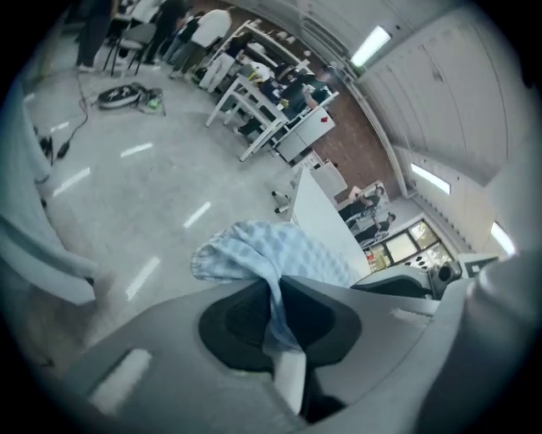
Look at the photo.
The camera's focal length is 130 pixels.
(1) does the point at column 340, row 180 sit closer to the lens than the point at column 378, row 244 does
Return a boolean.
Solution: true
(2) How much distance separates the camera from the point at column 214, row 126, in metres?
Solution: about 1.58 meters
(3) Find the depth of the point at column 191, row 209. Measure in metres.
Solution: about 0.85 meters
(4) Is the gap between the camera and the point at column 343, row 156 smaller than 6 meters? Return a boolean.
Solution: true
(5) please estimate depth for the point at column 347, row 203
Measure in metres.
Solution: about 3.82 meters
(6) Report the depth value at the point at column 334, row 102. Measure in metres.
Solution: about 2.53 meters
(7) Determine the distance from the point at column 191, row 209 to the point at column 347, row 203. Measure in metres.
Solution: about 4.24 meters
